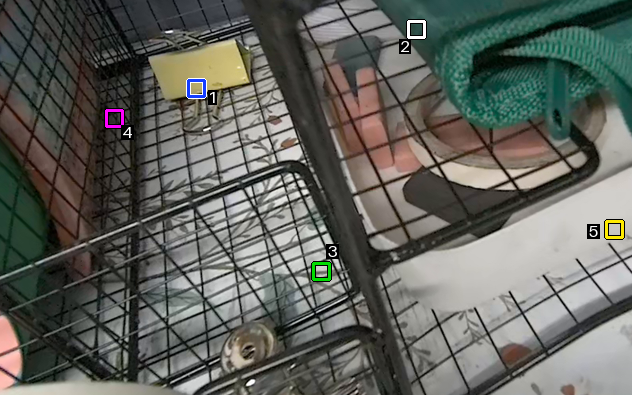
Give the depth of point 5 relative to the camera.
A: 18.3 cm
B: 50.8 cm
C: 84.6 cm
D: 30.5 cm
A
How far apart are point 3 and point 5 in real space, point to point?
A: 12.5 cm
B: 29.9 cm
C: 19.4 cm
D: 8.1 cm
A
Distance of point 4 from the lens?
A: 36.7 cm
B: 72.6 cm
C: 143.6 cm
A
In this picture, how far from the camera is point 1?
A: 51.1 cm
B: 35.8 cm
B
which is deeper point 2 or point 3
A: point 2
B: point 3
B
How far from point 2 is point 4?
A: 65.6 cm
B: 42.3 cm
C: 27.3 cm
C
